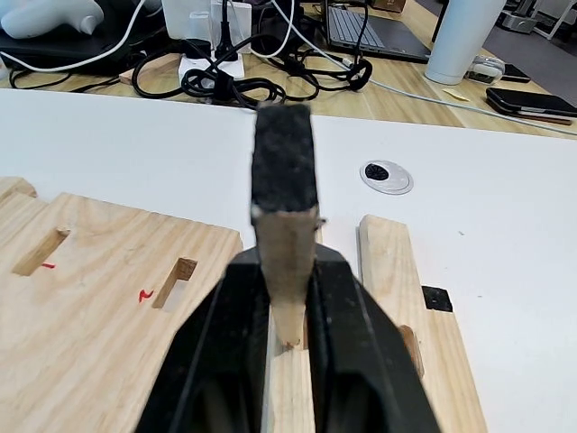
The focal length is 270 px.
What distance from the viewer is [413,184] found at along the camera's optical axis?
297 mm

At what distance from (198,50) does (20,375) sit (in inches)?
16.44

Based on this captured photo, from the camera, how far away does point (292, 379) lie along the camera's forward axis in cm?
16.1

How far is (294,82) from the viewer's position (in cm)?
45.8

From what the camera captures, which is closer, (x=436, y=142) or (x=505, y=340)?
(x=505, y=340)

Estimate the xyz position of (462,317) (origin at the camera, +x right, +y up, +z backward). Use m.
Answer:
(0.126, -0.061, -0.200)

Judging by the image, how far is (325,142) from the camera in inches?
13.10

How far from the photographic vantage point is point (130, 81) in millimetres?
386

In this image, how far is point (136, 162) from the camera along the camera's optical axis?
0.271 meters

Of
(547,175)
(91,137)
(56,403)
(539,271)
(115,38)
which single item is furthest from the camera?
(115,38)

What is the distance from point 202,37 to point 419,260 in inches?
17.06

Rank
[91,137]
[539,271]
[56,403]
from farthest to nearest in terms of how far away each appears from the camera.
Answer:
[91,137], [539,271], [56,403]

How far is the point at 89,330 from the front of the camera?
0.471ft

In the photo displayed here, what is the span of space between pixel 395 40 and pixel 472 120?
367mm

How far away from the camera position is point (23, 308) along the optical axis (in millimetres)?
147

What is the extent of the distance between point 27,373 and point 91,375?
0.099ft

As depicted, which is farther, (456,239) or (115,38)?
(115,38)

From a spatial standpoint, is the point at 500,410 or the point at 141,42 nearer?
the point at 500,410

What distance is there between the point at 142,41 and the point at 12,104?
0.210m

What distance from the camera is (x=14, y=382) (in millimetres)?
125

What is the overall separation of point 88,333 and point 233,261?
4.62 inches

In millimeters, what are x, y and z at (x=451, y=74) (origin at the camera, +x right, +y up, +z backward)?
(308, 299, -519)

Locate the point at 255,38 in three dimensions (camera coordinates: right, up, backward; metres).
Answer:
(-0.051, 0.305, -0.431)
